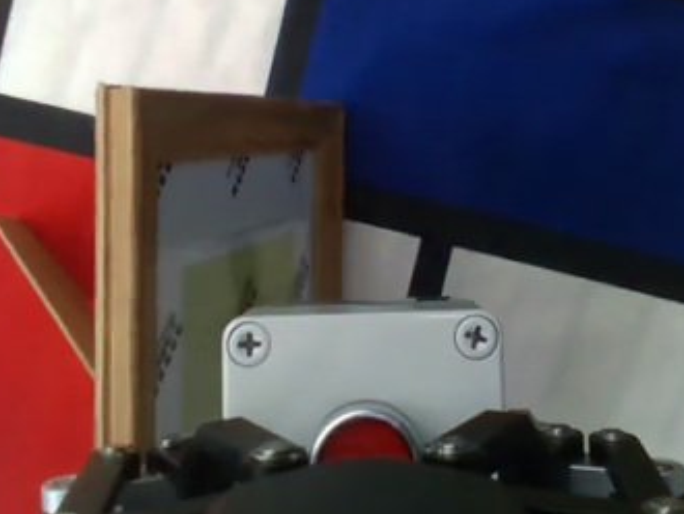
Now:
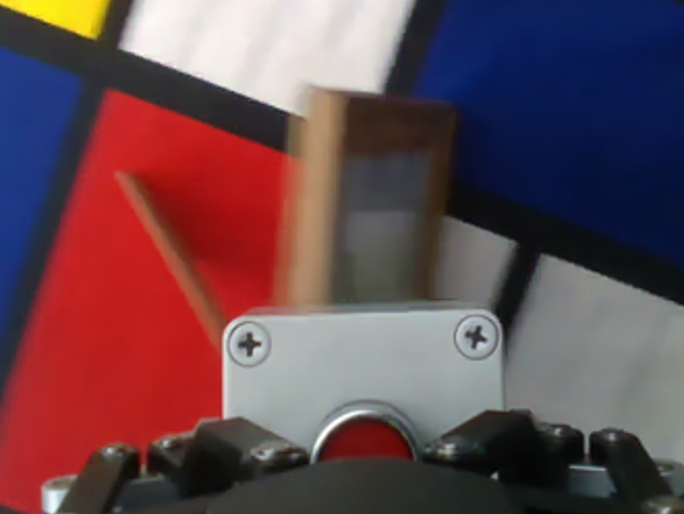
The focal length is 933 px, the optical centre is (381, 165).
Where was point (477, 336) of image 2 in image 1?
moved
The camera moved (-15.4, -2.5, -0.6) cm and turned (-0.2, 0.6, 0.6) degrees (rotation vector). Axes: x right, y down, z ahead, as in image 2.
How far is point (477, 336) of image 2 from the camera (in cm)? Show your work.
In image 1: it moved, so can't triangulate
Estimated depth ~ 18.3 cm
